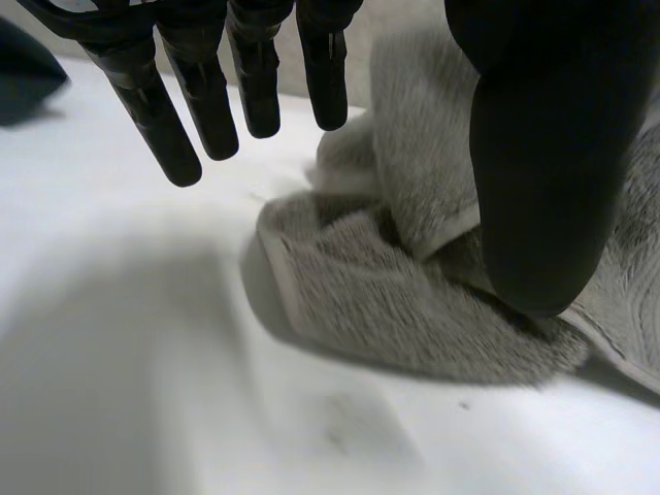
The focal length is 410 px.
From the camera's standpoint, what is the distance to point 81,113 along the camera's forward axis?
0.351 meters

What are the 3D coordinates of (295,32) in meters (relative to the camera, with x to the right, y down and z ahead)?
(-0.061, -0.377, 0.695)

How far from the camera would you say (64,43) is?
1.901ft

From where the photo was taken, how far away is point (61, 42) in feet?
1.894

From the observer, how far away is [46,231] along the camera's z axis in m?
0.210

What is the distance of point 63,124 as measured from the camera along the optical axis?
1.052 ft

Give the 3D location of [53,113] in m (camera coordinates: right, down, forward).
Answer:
(-0.231, -0.114, 0.333)

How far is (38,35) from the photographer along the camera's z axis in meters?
0.564

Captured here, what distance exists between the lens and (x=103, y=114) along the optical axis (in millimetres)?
362

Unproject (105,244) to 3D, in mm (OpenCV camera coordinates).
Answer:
(-122, -3, 218)

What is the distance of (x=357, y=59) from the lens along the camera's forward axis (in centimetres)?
76.2

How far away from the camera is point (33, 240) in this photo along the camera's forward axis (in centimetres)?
20.2
